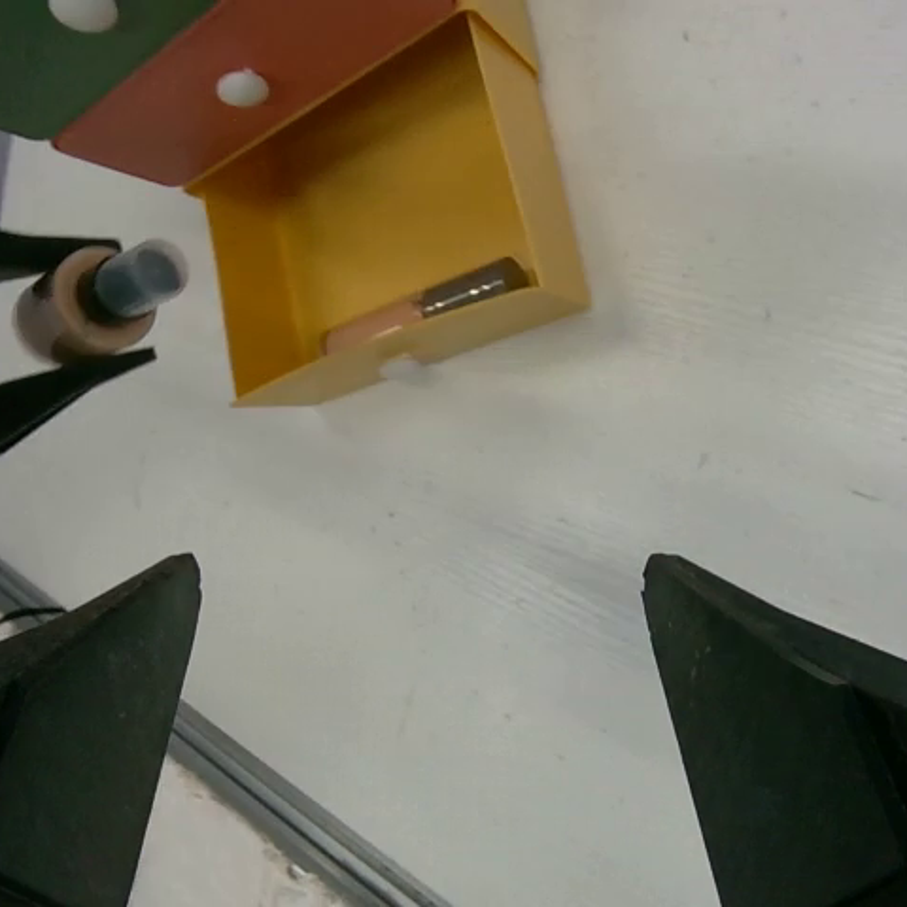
Operator: To tow the makeup bottle at (87, 310) closer to the centre of the photo, which side of it should the rope be tied to, right or left?
1) right
2) left
Robot: 1) right
Operator: If the image were rotated 180 degrees, which side would the makeup bottle at (87, 310) be on, right or left?
1) right
2) left
Robot: 1) right
